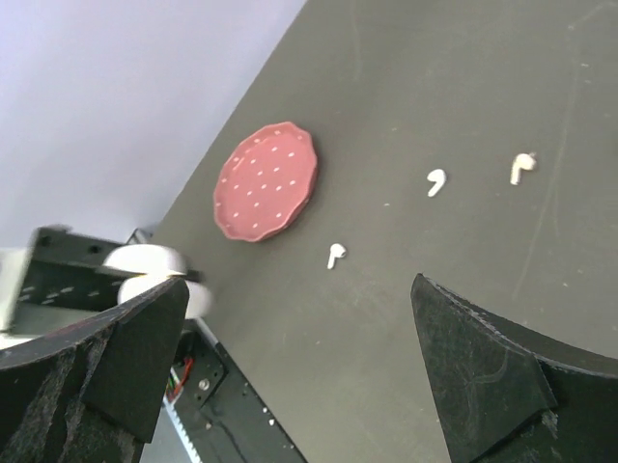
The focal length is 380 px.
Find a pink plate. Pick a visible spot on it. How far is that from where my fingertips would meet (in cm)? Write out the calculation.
Where the fingertips would meet: pixel (299, 286), depth ~ 14.9 cm
Pink plate: pixel (266, 178), depth ~ 58.5 cm
Ahead = object depth - fingertip depth = 58.5 - 14.9 = 43.6 cm
Right of the fingertips ~ -6.1 cm
Down from the fingertips ~ -10.6 cm
Total distance = sqrt(ahead**2 + right**2 + down**2) = sqrt(43.6**2 + (-6.1)**2 + (-10.6)**2) = 45.3 cm
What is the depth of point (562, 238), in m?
0.342
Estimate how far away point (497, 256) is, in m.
0.369
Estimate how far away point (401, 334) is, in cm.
39.7
